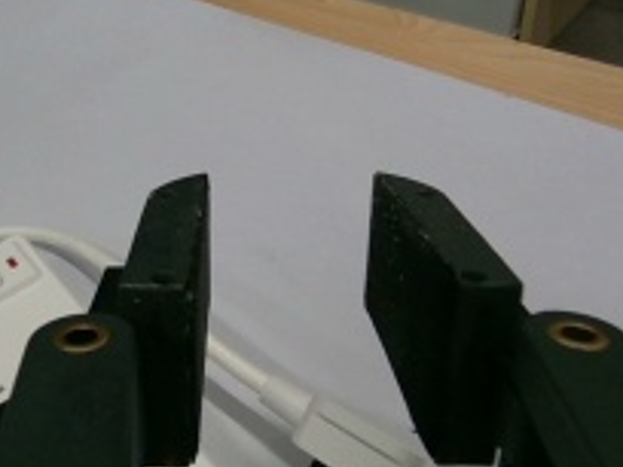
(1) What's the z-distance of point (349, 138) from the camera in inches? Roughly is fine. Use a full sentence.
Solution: From the lens, point (349, 138) is about 14 inches away.
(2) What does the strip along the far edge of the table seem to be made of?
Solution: Light-coloured wood
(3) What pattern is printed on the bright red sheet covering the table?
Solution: The surface isn't red; it's plain pale grey-white.
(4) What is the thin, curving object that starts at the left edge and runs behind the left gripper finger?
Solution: It is a white cable.
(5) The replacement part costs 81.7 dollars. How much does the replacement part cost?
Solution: 81.7 dollars
